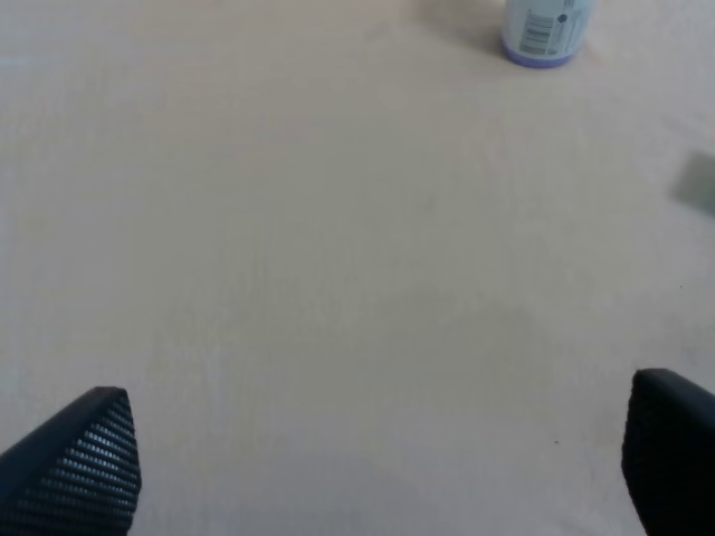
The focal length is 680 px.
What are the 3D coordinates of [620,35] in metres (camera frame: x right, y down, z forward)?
(0.218, -0.197, 0.577)

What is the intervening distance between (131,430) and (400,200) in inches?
14.39

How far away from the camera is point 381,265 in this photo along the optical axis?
0.440 metres

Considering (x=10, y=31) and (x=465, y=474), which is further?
(x=10, y=31)

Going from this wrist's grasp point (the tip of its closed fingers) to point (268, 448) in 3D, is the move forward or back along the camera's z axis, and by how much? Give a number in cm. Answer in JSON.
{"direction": "forward", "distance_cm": 25.1}

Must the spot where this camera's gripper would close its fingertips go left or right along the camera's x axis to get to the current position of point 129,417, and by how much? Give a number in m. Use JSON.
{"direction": "left", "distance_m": 0.043}

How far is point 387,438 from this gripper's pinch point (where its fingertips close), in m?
0.264

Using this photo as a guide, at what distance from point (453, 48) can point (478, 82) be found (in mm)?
44

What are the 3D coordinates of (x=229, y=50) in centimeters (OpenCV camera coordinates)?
(-10.7, -17.7, 55.6)

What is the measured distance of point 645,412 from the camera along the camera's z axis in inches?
4.43

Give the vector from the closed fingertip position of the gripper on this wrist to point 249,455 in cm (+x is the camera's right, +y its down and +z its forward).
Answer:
(-6.4, 7.2, 24.9)

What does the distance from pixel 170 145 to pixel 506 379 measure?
0.945ft

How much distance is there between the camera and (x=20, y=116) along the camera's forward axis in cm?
50.9

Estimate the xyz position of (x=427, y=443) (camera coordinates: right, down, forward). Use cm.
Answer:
(3.6, 9.6, 37.4)

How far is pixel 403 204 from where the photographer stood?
46.9cm

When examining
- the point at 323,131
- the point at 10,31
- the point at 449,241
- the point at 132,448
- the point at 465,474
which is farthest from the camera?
the point at 10,31

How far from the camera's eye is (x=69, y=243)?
44.5 centimetres

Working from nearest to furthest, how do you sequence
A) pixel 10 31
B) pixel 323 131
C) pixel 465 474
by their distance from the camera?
pixel 465 474, pixel 323 131, pixel 10 31

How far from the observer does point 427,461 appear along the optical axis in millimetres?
368

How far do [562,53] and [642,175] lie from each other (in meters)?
0.125

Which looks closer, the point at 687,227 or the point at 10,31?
the point at 687,227

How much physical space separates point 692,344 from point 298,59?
1.169 ft

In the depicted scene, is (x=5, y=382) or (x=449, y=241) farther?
(x=449, y=241)

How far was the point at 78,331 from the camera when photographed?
16.12 inches

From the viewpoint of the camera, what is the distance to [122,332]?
0.409 meters

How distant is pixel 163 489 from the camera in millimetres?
358

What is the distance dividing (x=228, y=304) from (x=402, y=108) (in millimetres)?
210
